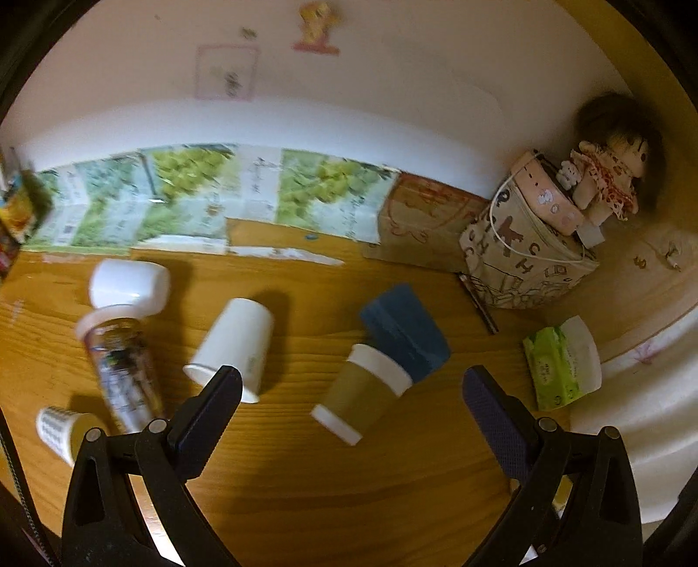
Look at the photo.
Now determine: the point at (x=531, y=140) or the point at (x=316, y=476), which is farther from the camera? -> That's the point at (x=531, y=140).
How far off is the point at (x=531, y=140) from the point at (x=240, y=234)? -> The distance is about 428 mm.
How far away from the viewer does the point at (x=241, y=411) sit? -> Estimated at 234 mm.
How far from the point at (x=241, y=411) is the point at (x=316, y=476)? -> Around 100 mm, point to point.
